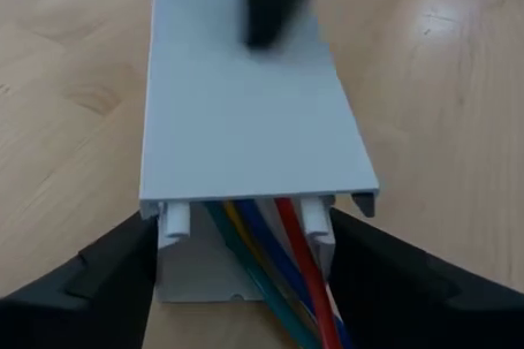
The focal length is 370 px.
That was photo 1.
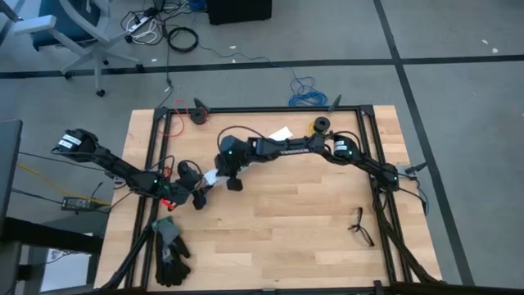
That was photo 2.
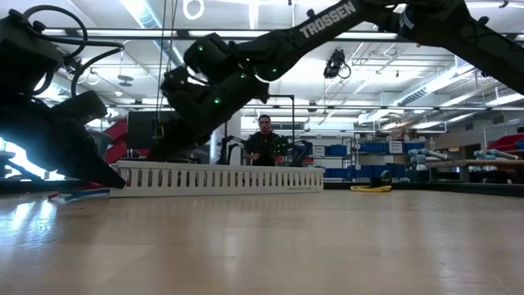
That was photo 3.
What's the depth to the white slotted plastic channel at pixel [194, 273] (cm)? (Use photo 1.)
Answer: 11.1
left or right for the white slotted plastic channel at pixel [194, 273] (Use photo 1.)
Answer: left
